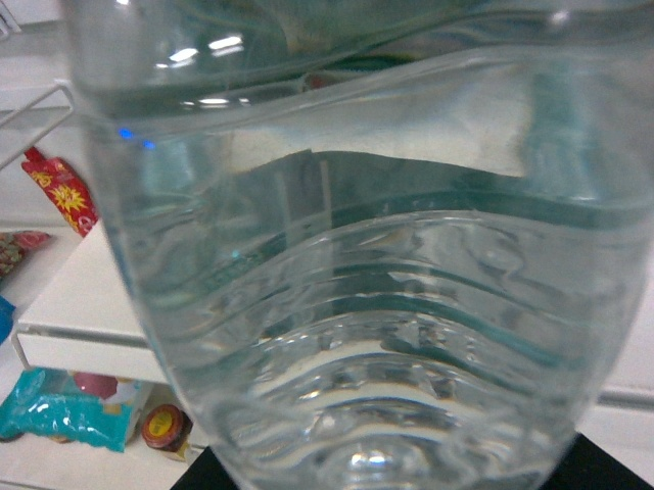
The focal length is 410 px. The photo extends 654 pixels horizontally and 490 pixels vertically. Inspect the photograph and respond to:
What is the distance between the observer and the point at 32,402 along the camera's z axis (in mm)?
498

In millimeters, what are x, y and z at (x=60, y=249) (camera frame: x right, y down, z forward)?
(-490, -15, 721)

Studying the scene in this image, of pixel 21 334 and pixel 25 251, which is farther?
pixel 25 251

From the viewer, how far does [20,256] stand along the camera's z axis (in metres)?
0.701

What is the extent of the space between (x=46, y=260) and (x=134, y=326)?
0.571m

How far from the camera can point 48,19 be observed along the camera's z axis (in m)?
0.438

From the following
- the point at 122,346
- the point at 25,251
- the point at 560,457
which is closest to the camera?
the point at 560,457

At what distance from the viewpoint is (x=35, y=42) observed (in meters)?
0.486

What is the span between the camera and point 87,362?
288 millimetres

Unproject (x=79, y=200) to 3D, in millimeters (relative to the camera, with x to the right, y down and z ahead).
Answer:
(-430, -96, 678)

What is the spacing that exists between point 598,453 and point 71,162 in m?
0.756

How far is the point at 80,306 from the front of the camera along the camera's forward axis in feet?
0.973

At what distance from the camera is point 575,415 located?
0.596 ft

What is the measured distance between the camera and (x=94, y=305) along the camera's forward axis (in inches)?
11.61

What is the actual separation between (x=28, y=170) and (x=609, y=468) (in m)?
0.816

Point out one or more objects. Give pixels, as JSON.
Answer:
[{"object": "clear ribbed water bottle", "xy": [358, 255]}]

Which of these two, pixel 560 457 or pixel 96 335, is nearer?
pixel 560 457

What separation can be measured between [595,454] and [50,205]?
87.3 cm
